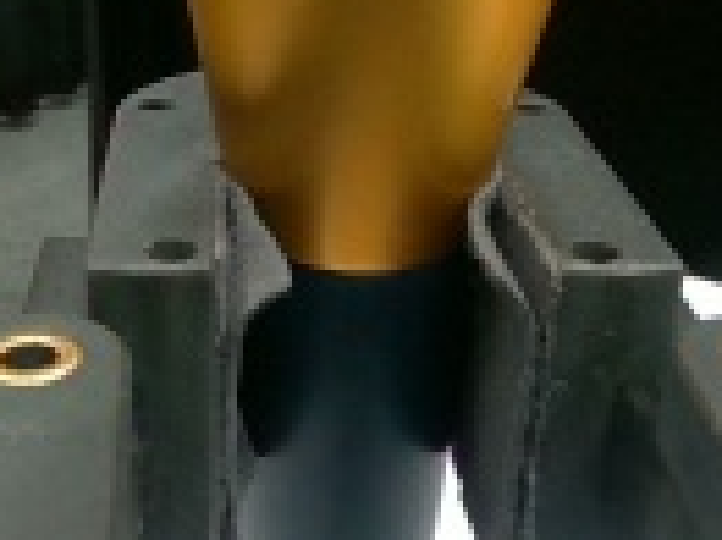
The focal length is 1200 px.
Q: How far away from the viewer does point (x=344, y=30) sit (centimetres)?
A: 8 cm
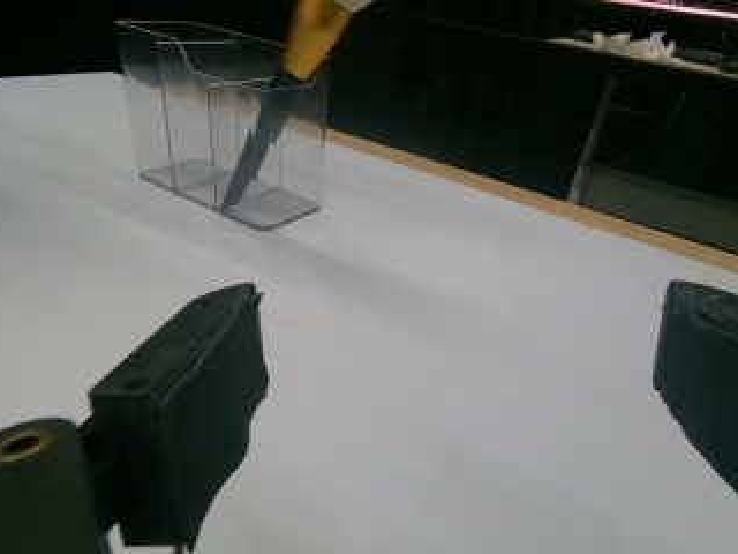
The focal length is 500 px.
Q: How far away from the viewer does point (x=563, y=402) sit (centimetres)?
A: 21 cm
